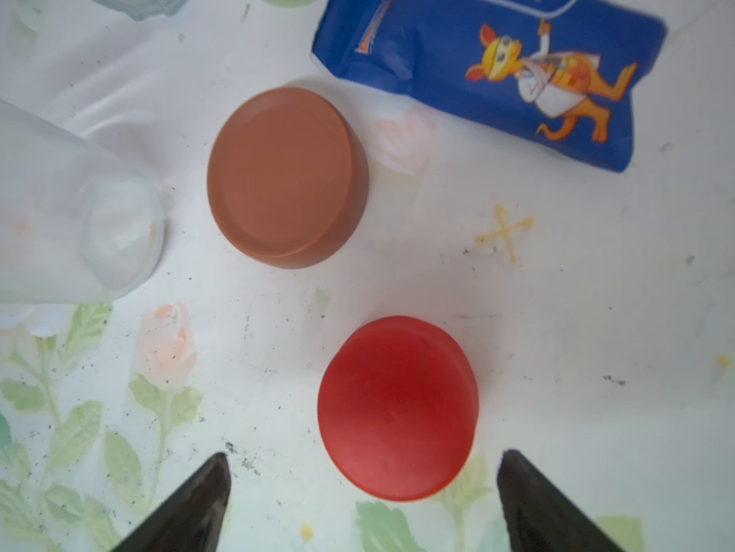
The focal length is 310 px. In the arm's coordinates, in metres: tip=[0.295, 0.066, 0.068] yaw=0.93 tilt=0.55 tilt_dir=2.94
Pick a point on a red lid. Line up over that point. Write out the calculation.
Red lid: at (398, 399)
Going straight down, the gripper lands at: (384, 426)
Offset right in the image ≈ 0.005 m
Offset up in the image ≈ 0.011 m
Image right, in the arm's axes = (cos(yaw), sin(yaw)) = (cos(0.93), sin(0.93)) = (0.598, 0.802)
Image up, in the arm's axes = (-sin(yaw), cos(yaw)) = (-0.802, 0.598)
Move = offset right × image right + offset up × image up = 0.005 × (0.598, 0.802) + 0.011 × (-0.802, 0.598) = (-0.006, 0.011) m
New position = tip + move = (0.295, 0.066) + (-0.006, 0.011) = (0.289, 0.077) m
Distance to move = √((-0.006)² + 0.011²) = 0.013 m
Lined up before moving (within 0.02 m)? 0.013 < 0.02, so yes
